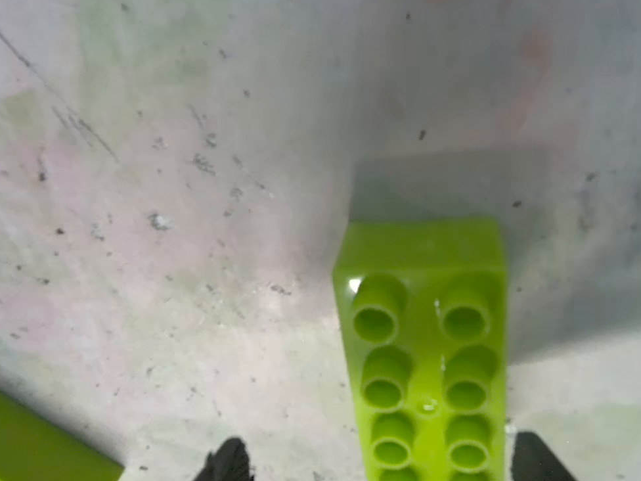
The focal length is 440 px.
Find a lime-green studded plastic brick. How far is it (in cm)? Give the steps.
Location: (418, 276)
Opposite edges: (349, 375), (504, 368)
Size in the image = sqrt((504 - 349)^2 + (375 - 368)^2) = 155 px
True size ≈ 3.1 cm
Depth = focal length * true size / size in the image = 440 * 3.1 / 155 = 8.8 cm
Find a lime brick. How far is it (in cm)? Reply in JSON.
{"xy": [11, 473], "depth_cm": 13.0}
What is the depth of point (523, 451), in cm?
8.8
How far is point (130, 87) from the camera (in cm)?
9.5
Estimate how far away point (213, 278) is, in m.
0.11
